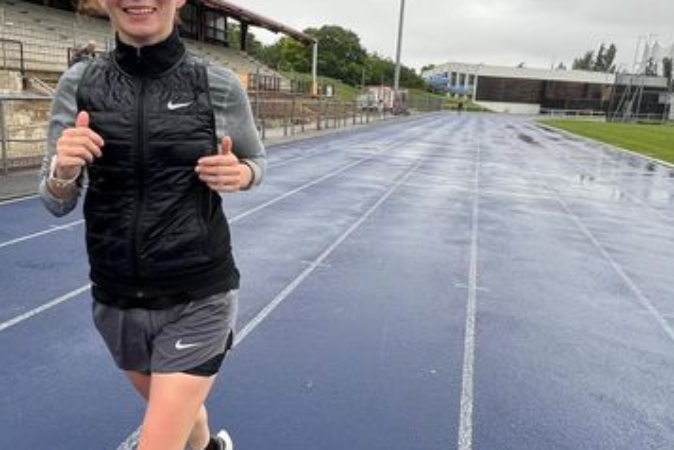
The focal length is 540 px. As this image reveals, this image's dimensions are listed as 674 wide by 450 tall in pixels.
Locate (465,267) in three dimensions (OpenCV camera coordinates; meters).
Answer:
(1.51, 0.49, 6.39)

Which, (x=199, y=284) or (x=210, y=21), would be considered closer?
(x=199, y=284)

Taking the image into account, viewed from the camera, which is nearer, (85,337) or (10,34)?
(85,337)

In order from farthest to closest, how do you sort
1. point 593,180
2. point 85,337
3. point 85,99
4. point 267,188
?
point 593,180 → point 267,188 → point 85,337 → point 85,99

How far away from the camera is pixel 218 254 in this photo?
6.16ft

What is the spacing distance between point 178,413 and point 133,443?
1.53m

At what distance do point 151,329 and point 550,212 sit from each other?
911cm

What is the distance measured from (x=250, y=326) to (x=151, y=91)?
10.2ft

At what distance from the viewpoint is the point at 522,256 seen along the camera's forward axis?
22.9 ft

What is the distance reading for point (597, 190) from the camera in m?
12.5

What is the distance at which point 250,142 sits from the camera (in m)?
1.92

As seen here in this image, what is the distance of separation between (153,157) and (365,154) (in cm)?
1604

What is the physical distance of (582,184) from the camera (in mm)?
13313

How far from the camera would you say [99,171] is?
1739mm

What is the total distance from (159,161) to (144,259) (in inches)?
12.5

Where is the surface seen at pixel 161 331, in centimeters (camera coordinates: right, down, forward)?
(-57, 34, 183)

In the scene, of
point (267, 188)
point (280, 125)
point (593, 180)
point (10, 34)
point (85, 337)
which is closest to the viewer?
point (85, 337)

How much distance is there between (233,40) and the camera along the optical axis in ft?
255

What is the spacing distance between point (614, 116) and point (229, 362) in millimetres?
76148

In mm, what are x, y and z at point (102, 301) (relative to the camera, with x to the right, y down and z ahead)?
(-798, 256, 1906)

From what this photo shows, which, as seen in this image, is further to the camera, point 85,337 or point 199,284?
point 85,337

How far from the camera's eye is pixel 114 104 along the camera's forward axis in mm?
1716

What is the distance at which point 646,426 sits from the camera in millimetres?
3420
